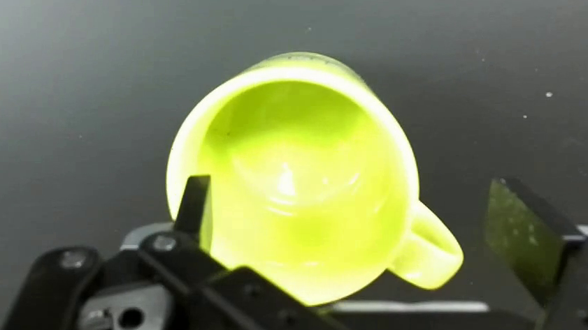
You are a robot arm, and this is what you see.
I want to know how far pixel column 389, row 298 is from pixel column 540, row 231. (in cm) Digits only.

16.8

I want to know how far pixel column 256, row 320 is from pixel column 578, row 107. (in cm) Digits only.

23.5

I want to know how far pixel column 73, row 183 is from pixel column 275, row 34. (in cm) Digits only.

14.0

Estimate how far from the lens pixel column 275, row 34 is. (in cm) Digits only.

25.5

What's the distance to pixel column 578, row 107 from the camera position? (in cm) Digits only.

26.2

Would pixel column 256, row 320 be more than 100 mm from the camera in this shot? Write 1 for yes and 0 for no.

0

